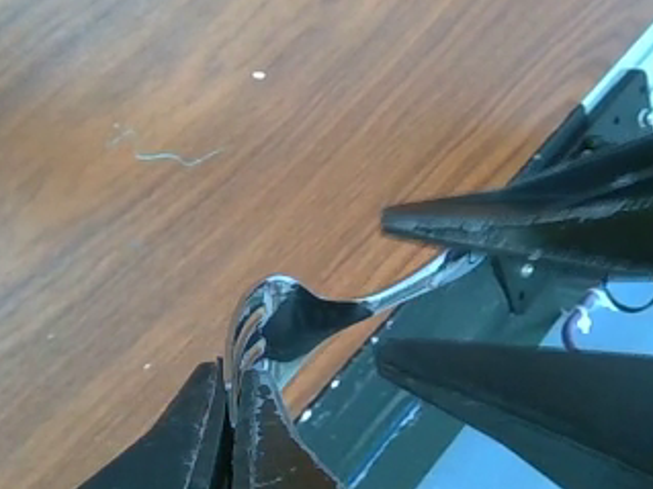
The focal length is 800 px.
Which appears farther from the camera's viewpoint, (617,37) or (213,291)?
(617,37)

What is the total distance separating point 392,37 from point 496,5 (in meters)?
0.091

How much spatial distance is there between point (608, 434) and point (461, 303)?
0.329 m

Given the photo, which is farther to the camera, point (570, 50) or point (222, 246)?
point (570, 50)

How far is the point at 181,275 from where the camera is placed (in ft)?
1.098

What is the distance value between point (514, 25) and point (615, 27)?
0.419 ft

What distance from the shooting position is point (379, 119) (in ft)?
1.326

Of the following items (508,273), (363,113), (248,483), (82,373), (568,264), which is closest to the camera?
(248,483)

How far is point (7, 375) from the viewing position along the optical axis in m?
0.286

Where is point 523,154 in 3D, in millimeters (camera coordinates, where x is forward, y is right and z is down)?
(509, 123, -57)

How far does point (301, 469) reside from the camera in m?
0.093

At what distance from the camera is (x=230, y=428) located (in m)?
0.109

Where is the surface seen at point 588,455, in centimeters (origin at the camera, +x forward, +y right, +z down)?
(15.6, 5.0, 4.1)

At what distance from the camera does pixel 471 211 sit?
0.175 m

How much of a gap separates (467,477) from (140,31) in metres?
0.370

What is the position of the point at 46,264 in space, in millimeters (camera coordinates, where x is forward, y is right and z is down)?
(289, -104, 8)

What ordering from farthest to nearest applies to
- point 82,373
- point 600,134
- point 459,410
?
point 600,134, point 82,373, point 459,410

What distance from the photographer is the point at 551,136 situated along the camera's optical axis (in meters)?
0.526

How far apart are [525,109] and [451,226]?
0.350 metres

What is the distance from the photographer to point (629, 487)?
0.151 metres

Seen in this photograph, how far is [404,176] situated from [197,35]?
0.153 m

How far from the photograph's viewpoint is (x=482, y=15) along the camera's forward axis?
448 mm

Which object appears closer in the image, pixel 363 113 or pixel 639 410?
pixel 639 410
